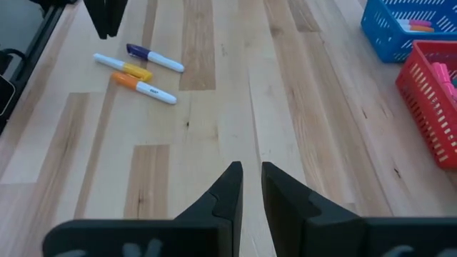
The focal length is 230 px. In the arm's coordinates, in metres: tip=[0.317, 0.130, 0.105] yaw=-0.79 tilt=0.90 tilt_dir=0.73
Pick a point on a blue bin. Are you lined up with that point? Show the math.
Blue bin: pixel (390, 40)
Where the gripper would land if lowered straight down: (232, 216)
Offset right in the picture ≈ 0.210 m
Offset up in the picture ≈ 0.217 m
Picture right, in the arm's axes = (cos(yaw), sin(yaw)) = (cos(-0.79), sin(-0.79)) = (0.704, -0.710)
Picture up, in the arm's axes = (-sin(yaw), cos(yaw)) = (0.710, 0.704)
Move = offset right * picture right + offset up * picture up = 0.210 * (0.704, -0.710) + 0.217 * (0.710, 0.704) = (0.302, 0.004) m
Goal = tip + move = (0.317, 0.130) + (0.302, 0.004) = (0.619, 0.134) m
Distance to move = sqrt(0.302^2 + 0.004^2) = 0.302 m
Lined up (within 0.02 m)? 0.302 >= 0.02, so no
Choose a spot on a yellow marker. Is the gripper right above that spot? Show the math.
Yellow marker: pixel (137, 71)
Where the gripper would land if lowered straight down: (232, 216)
Offset right in the picture ≈ -0.117 m
Offset up in the picture ≈ 0.167 m
Picture right, in the arm's axes = (cos(yaw), sin(yaw)) = (cos(-0.79), sin(-0.79)) = (0.704, -0.710)
Picture up, in the arm's axes = (-sin(yaw), cos(yaw)) = (0.710, 0.704)
Move = offset right * picture right + offset up * picture up = -0.117 * (0.704, -0.710) + 0.167 * (0.710, 0.704) = (0.036, 0.201) m
Goal = tip + move = (0.317, 0.130) + (0.036, 0.201) = (0.353, 0.331) m
Distance to move = sqrt(0.036^2 + 0.201^2) = 0.204 m
Lined up (within 0.02 m)? 0.204 >= 0.02, so no
